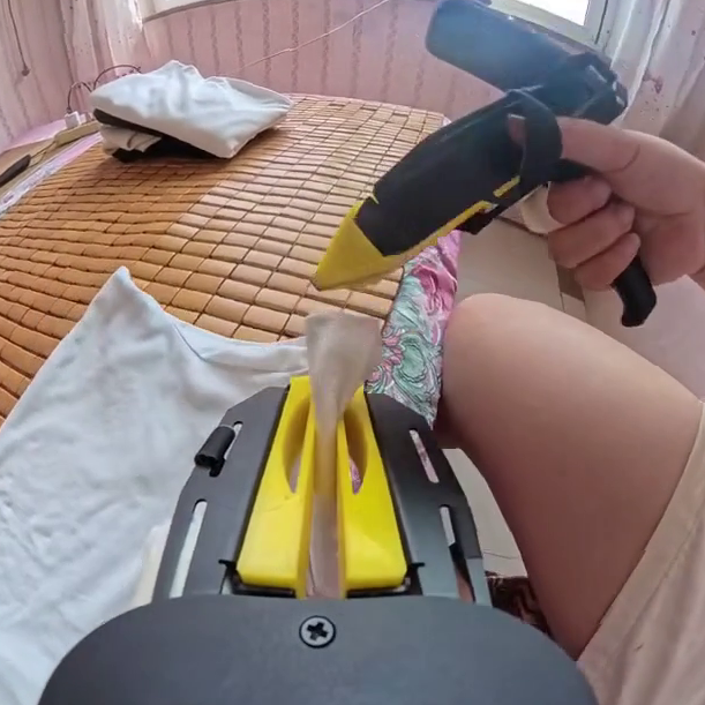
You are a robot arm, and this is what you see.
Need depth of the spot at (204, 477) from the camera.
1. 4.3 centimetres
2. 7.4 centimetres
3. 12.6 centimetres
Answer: 2.
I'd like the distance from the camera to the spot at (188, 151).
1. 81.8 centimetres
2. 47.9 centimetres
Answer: 2.
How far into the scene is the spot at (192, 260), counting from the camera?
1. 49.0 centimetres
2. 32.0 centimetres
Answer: 2.
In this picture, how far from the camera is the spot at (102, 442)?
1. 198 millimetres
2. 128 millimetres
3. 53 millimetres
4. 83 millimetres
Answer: 1.
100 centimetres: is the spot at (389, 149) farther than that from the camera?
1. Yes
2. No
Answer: 2.
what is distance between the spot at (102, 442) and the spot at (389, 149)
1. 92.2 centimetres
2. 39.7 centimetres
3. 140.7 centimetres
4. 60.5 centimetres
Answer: 4.
